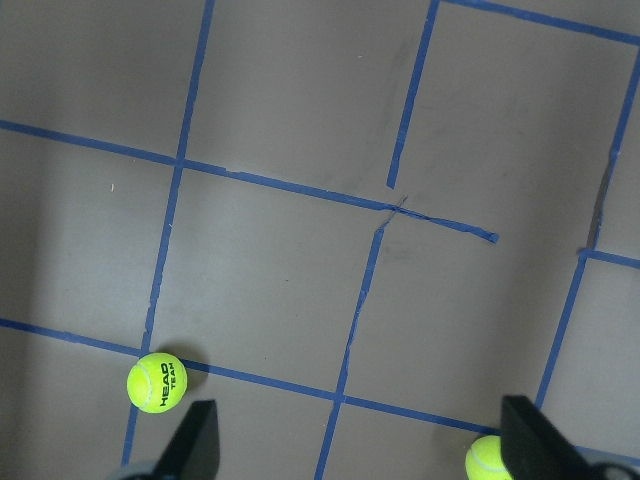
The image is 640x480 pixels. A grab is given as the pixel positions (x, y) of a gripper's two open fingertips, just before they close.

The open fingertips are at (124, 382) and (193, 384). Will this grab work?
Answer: Yes

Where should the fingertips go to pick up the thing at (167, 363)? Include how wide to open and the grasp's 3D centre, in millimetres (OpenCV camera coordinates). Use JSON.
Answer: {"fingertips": [[130, 356], [187, 406]], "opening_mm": 87, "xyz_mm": [-186, 160, 532]}

